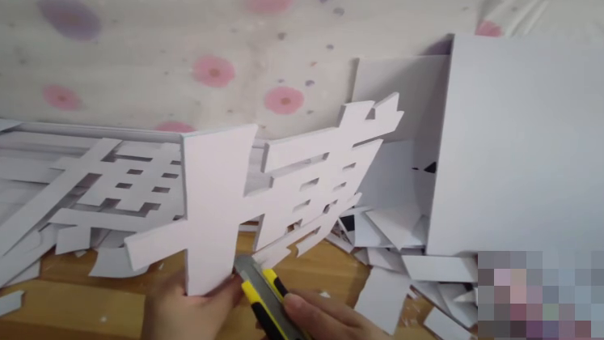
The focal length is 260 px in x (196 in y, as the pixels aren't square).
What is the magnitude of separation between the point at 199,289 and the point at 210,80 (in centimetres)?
40.4

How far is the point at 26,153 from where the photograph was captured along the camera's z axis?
0.415m

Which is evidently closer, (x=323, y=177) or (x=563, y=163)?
(x=323, y=177)

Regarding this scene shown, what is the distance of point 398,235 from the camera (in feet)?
1.446

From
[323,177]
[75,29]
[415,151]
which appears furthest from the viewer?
[415,151]

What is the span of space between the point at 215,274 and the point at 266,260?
79 mm

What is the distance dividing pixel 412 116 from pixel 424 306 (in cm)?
38.1

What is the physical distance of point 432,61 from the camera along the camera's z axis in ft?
1.366

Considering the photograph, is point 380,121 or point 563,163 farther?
point 563,163

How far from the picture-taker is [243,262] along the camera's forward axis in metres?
0.251

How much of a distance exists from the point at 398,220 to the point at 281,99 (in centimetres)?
33.4

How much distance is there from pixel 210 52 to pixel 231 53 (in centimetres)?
3.8

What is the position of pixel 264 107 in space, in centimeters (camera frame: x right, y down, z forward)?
(-7.2, -16.1, 47.6)

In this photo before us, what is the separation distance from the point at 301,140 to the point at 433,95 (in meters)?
0.403

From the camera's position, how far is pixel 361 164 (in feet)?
0.987

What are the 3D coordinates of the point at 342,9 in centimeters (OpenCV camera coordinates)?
(6.2, -31.1, 33.5)

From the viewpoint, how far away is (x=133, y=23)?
33.2cm

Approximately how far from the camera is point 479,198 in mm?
429

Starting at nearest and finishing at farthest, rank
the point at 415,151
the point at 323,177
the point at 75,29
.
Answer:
the point at 323,177, the point at 75,29, the point at 415,151

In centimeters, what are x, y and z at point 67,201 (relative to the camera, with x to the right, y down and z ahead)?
(-37.2, 6.7, 38.3)

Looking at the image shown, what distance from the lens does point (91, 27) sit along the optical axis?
1.083 feet

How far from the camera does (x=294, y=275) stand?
0.406 metres

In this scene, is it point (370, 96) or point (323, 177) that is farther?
point (370, 96)
